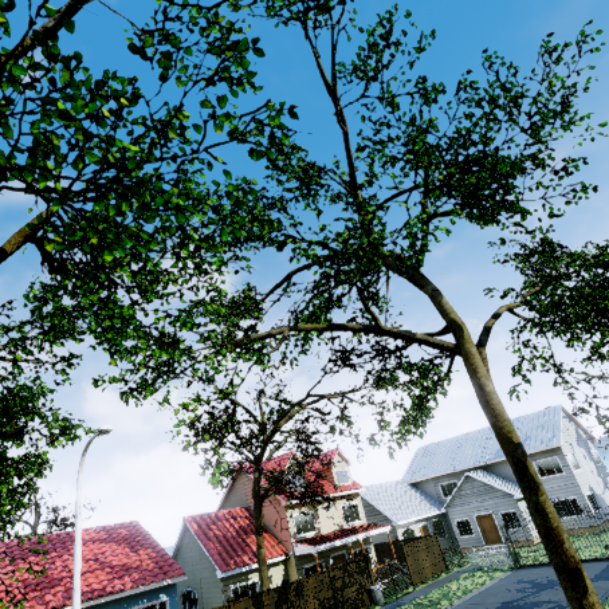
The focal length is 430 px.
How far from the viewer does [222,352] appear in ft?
49.5

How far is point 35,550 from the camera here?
11241 millimetres

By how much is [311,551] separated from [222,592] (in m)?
5.76

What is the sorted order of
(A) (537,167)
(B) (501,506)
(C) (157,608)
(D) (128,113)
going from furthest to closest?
(B) (501,506), (C) (157,608), (A) (537,167), (D) (128,113)

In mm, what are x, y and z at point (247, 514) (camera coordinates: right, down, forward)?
(-4132, 14723, 30160)

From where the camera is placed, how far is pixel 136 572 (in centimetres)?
2153

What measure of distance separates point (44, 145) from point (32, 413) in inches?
369

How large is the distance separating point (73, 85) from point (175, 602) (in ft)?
84.3

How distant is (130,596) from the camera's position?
20.7 metres

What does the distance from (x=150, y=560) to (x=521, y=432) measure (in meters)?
33.0

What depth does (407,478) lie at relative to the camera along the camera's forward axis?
147ft

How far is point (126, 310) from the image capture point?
8.15 m

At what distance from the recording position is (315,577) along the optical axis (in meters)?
23.2

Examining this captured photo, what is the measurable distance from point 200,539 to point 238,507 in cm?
475

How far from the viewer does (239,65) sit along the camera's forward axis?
457 cm

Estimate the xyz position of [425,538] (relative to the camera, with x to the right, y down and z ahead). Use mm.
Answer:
(8421, 16499, 31218)

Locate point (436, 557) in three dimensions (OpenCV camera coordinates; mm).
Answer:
(9115, 17706, 31079)

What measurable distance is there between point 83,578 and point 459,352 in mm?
20490

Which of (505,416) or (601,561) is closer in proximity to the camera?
(505,416)

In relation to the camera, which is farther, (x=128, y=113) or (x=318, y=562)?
(x=318, y=562)

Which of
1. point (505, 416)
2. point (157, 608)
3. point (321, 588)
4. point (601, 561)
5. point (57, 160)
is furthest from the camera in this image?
point (601, 561)

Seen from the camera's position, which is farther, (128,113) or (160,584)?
(160,584)

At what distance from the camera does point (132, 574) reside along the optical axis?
21.3m
